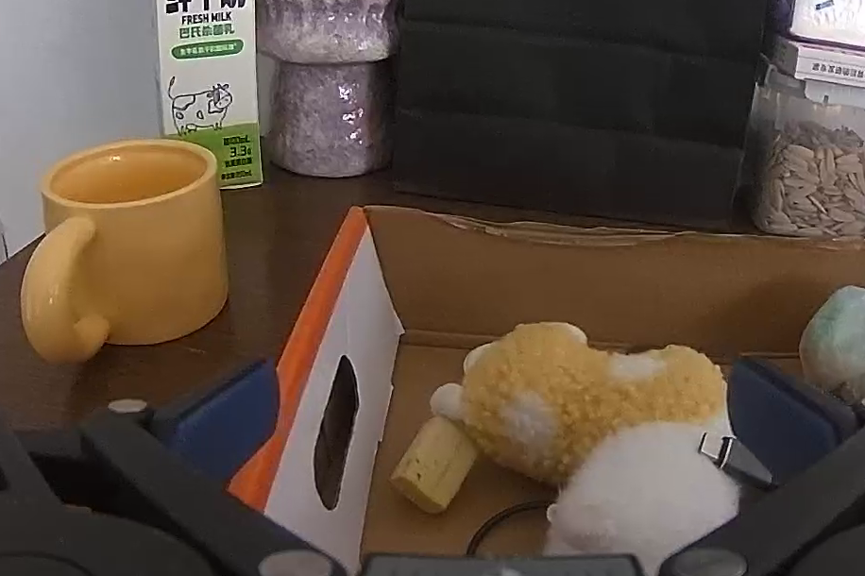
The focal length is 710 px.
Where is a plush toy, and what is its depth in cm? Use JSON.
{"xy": [537, 396], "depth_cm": 23.5}
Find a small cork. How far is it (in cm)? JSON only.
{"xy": [438, 460], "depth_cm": 23.6}
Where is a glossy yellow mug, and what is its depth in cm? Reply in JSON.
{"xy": [128, 264], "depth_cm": 28.9}
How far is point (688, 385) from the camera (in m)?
0.23
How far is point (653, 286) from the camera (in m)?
0.33
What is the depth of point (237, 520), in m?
0.07
